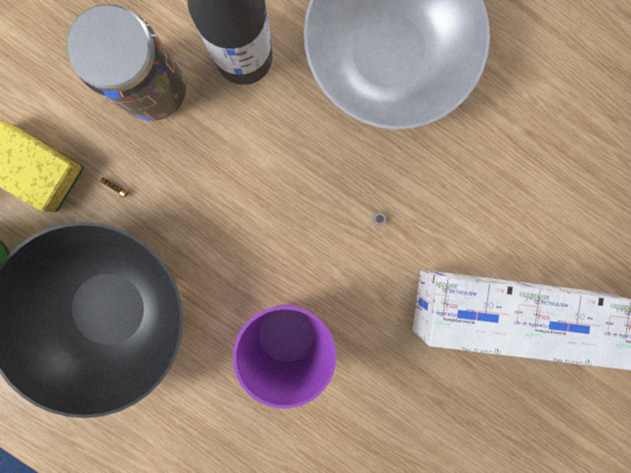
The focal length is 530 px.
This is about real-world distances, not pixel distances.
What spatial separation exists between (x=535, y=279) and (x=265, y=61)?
361 mm

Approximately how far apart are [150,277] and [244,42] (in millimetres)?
254

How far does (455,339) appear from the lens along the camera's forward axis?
0.493 meters

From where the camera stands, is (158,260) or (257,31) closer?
(257,31)

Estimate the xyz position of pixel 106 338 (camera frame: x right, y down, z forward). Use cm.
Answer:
(-21.6, 10.6, 54.9)

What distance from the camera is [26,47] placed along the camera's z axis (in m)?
0.542

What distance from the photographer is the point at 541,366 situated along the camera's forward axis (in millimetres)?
571

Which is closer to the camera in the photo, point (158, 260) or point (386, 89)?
point (158, 260)

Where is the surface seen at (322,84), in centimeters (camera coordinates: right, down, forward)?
(0.6, -14.4, 50.4)

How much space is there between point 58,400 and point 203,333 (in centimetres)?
14.7

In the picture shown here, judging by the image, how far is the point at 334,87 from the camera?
0.527 metres

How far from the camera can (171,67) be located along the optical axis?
47.9 centimetres

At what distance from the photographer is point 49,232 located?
19.09 inches

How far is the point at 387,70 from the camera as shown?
0.552 m

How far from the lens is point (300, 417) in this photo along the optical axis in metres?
0.563

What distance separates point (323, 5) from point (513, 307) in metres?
0.343

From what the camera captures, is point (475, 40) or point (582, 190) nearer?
point (475, 40)
